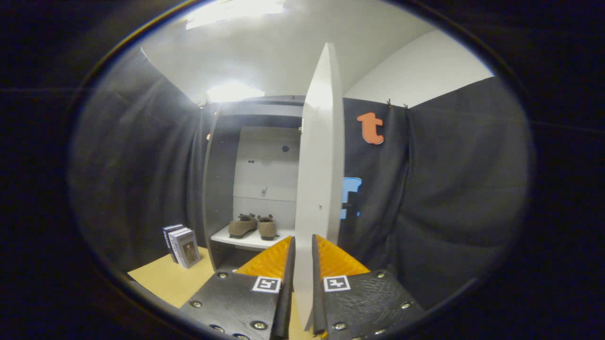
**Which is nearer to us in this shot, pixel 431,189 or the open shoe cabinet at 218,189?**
The open shoe cabinet at 218,189

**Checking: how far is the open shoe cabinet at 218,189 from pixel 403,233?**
Approx. 45.4 inches

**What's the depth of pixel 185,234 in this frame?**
Approx. 22.3 inches

